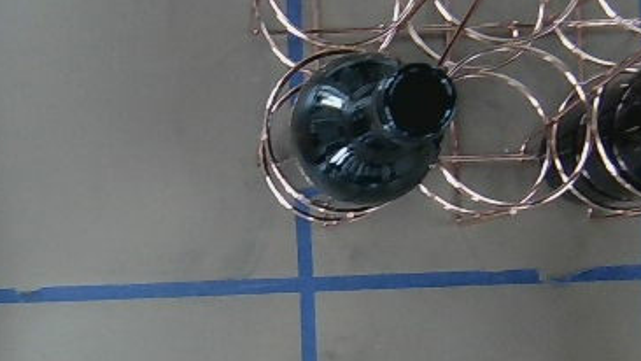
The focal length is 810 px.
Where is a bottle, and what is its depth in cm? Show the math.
Position in the image: (349, 139)
Opposite edges: (296, 103), (439, 151)
Apparent size = √((439 - 296)² + (151 - 103)²) = 151 px
Actual size ≈ 6.9 cm
Distance from the camera = focal length × actual size / apparent size = 810 × 6.9 / 151 = 37.0 cm
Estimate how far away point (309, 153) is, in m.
0.378
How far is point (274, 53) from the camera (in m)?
0.537
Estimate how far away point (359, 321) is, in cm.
53.2
